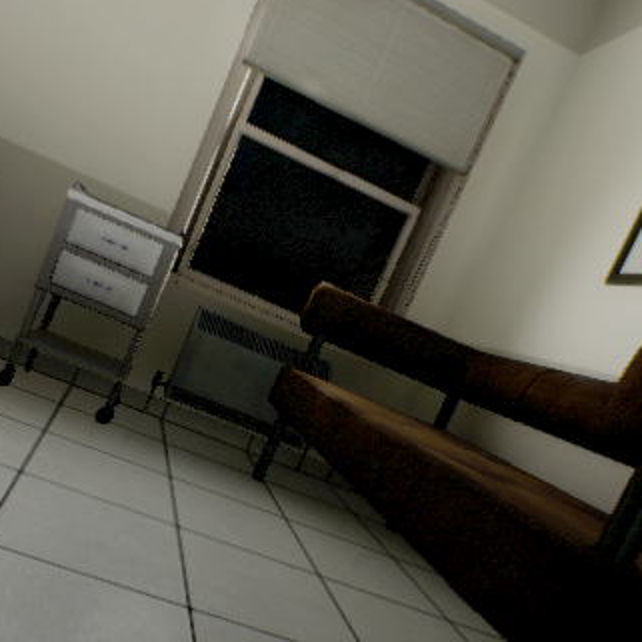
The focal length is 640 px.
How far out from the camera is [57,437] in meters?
2.21

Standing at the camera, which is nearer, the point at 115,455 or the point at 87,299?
the point at 115,455

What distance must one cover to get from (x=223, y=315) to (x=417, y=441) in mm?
1821

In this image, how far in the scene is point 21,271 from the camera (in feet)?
10.1

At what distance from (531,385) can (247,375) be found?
1385 millimetres

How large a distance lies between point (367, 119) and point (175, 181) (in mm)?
1023

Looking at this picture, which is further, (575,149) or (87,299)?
(575,149)

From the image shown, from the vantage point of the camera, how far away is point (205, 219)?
3.42 m

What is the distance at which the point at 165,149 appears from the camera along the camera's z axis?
3236mm

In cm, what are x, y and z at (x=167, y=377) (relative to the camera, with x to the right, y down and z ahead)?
(-83, 31, 331)

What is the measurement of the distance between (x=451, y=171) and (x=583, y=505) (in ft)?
6.72

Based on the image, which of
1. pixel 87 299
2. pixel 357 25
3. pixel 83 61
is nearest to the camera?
pixel 87 299

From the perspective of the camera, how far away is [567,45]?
12.4 feet

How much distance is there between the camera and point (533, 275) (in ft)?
10.7

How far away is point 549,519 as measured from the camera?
4.04ft

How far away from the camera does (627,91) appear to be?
3.26 m

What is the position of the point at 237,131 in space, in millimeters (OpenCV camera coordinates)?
(-464, -961, 3436)

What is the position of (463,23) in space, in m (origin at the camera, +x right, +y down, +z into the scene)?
(0.66, -1.44, 3.54)

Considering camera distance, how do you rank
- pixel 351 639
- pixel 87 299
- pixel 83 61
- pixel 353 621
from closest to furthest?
pixel 351 639 < pixel 353 621 < pixel 87 299 < pixel 83 61

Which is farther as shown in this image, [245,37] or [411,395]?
[411,395]

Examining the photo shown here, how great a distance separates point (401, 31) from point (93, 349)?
222 cm

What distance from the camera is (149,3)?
317 centimetres

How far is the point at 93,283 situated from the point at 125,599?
1550 mm
